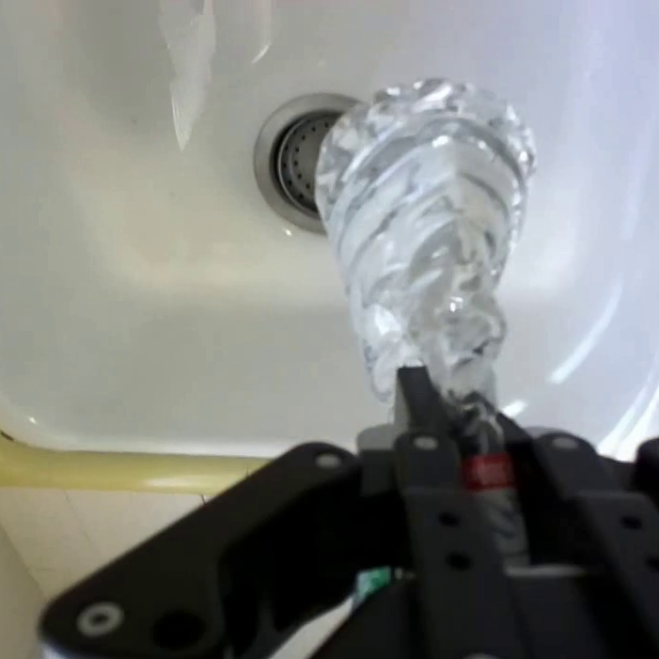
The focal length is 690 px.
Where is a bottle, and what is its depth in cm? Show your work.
Position in the image: (427, 151)
Edges: (386, 401), (440, 79)
Size in the image = √((440 − 386)² + (401 − 79)²) = 326 px
Real size ≈ 8.3 cm
Depth = focal length × real size ÷ size in the image = 690 × 8.3 ÷ 326 = 17.6 cm
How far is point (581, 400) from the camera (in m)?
0.457
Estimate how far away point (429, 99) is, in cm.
17.4
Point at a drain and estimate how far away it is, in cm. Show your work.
Position in the image: (297, 125)
Edges: (282, 216), (312, 95)
Size in the image = √((312 − 282)² + (216 − 95)²) = 125 px
Real size ≈ 9.7 cm
Depth = focal length × real size ÷ size in the image = 690 × 9.7 ÷ 125 = 53.5 cm
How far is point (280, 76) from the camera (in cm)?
47.9
